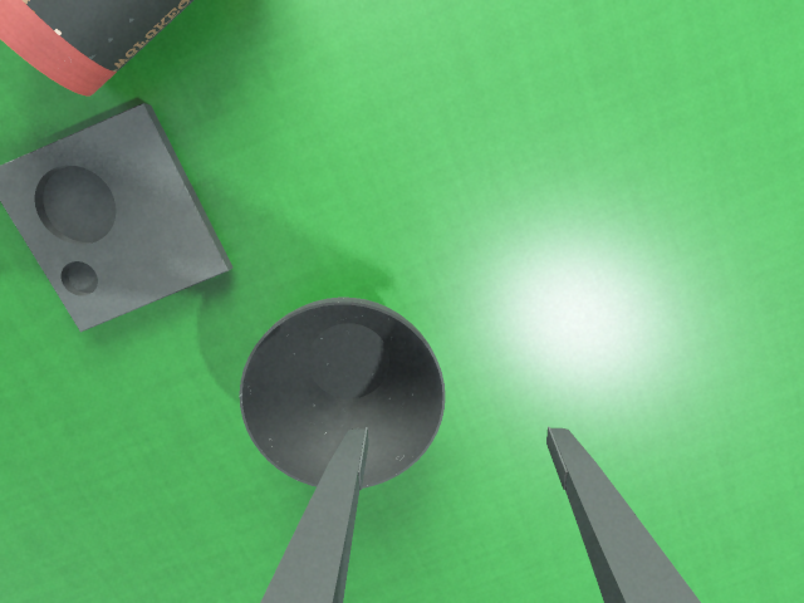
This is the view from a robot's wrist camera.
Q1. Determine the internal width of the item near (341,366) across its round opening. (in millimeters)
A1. 86 millimetres

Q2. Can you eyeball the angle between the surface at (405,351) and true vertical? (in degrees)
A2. 38 degrees

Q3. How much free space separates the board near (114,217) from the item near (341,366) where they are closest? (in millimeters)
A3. 39 millimetres

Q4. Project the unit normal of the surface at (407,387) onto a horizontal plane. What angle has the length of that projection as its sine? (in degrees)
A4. 53 degrees

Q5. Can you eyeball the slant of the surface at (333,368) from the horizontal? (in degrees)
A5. 0 degrees

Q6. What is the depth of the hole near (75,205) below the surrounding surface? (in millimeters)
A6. 6 millimetres

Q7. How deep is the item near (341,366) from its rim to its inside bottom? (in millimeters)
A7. 46 millimetres

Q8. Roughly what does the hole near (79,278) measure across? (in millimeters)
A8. 17 millimetres

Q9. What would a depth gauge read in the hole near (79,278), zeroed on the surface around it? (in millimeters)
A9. 6 millimetres

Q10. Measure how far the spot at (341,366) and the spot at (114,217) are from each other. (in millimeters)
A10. 129 millimetres

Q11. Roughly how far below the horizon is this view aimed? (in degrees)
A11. 75 degrees

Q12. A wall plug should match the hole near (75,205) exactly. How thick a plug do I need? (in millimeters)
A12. 35 millimetres

